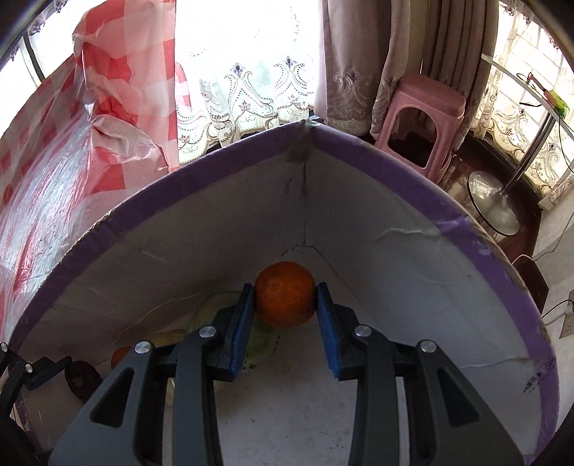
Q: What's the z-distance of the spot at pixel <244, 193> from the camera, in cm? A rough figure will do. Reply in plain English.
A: Relative to the camera, the spot at pixel <244, 193> sits at a depth of 10 cm.
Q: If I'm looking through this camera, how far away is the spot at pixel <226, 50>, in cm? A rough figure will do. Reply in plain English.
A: The camera is separated from the spot at pixel <226, 50> by 57 cm.
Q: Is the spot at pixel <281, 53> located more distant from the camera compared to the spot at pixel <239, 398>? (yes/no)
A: yes
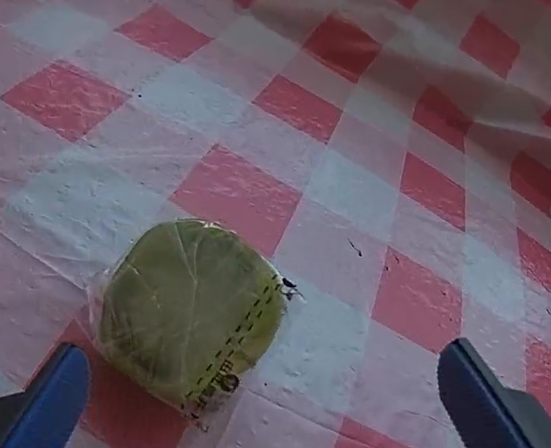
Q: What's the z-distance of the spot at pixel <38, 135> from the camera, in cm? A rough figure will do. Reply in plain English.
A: Relative to the camera, the spot at pixel <38, 135> sits at a depth of 21 cm.
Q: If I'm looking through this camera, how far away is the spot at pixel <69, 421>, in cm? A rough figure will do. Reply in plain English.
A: The camera is separated from the spot at pixel <69, 421> by 10 cm.
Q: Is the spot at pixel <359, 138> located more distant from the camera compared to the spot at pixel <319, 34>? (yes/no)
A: no
